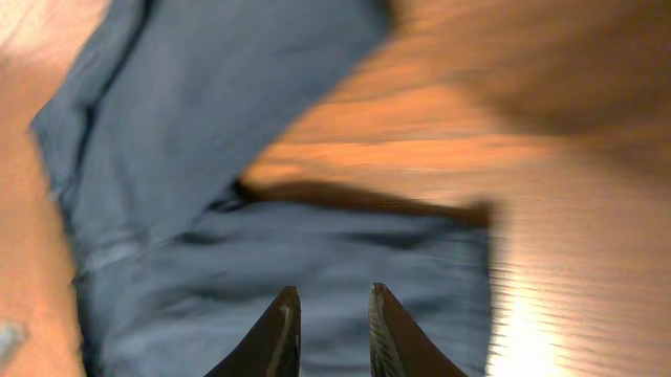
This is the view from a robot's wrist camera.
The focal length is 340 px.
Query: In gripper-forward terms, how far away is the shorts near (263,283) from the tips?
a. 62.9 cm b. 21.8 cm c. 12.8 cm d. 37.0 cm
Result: c
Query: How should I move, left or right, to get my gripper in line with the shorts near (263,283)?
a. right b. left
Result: b
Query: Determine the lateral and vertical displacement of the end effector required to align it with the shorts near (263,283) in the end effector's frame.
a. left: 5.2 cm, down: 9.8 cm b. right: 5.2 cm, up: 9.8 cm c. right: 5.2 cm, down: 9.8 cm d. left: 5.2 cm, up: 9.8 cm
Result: a
